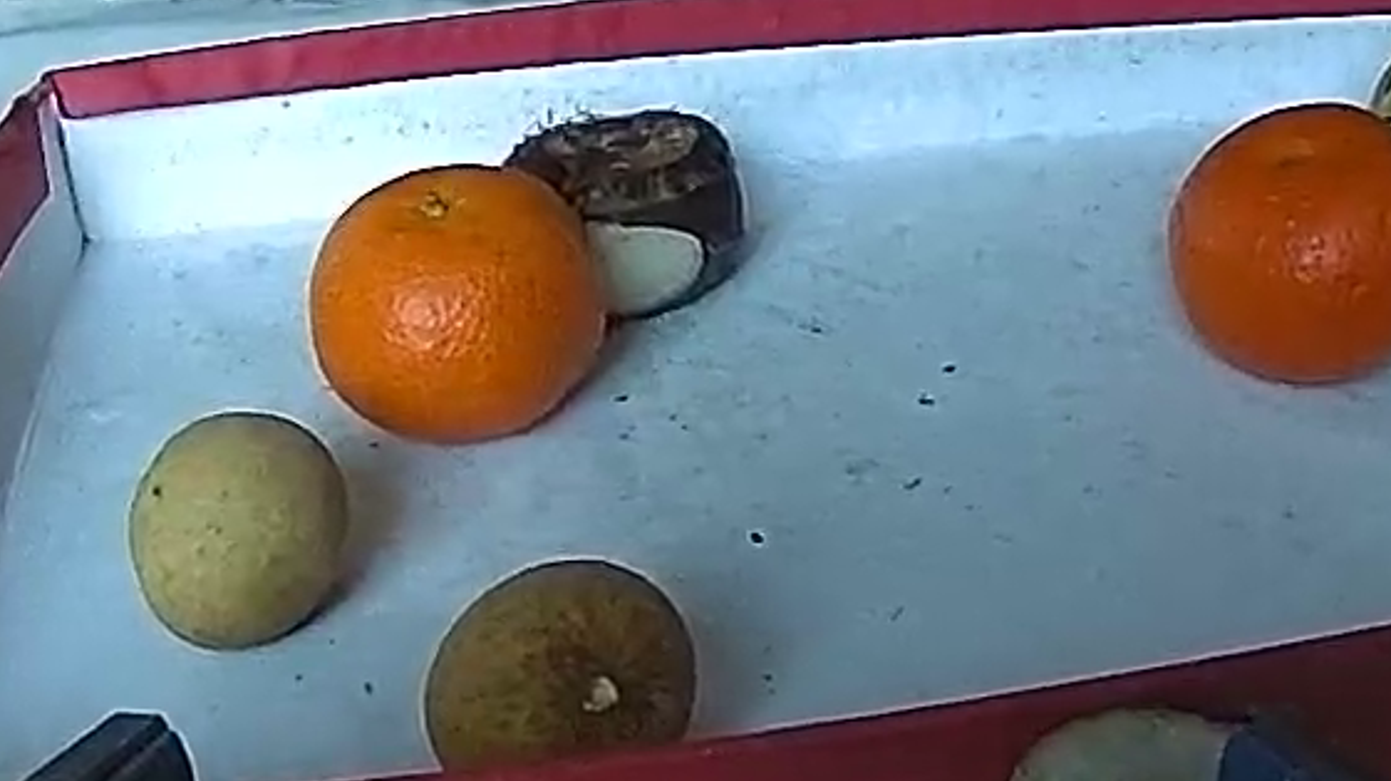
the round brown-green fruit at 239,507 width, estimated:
2.8 cm
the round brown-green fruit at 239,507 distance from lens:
22.3 cm
